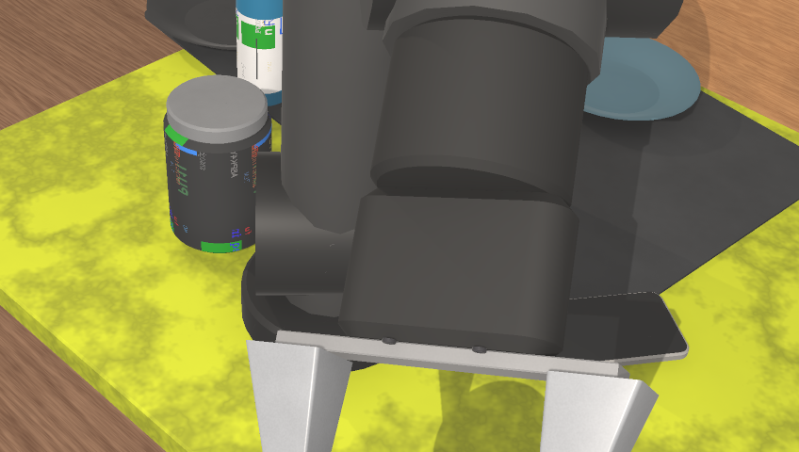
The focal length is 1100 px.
Distance (pixel (284,216), the jar located at (215,160)) - 11.7 cm.
depth at pixel (759,40) - 143.5 cm.
depth to the jar located at (215,160) - 87.0 cm.
